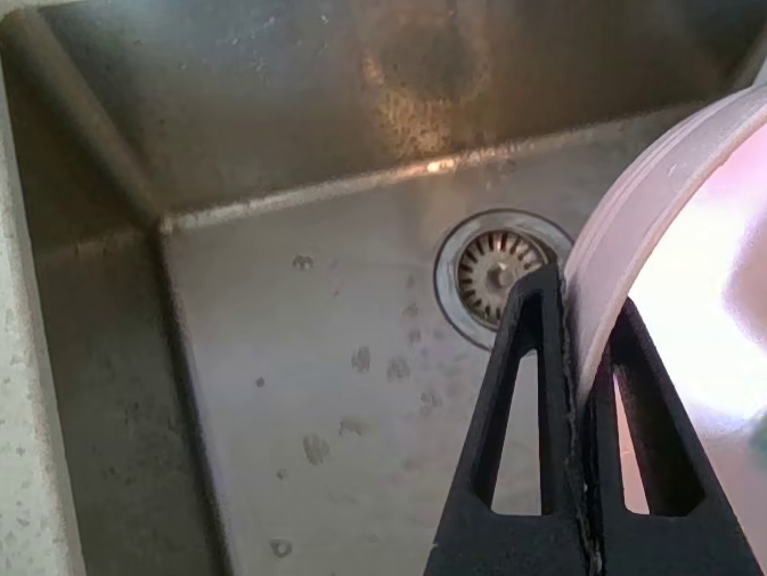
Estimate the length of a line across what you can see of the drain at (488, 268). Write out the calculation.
Real size ≈ 10.1 cm
Edges: (447, 317), (532, 216)
Size in pixels = √((532 − 447)² + (317 − 216)²) = 132 px
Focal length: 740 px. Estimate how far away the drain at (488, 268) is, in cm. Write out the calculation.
Distance = focal length × real size ÷ size in pixels = 740 × 10.1 ÷ 132 = 56.6 cm
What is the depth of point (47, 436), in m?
0.280
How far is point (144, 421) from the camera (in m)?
0.392
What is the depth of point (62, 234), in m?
0.345
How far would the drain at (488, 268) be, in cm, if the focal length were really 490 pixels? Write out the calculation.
Distance = focal length × real size ÷ size in pixels = 490 × 10.1 ÷ 132 = 37.5 cm
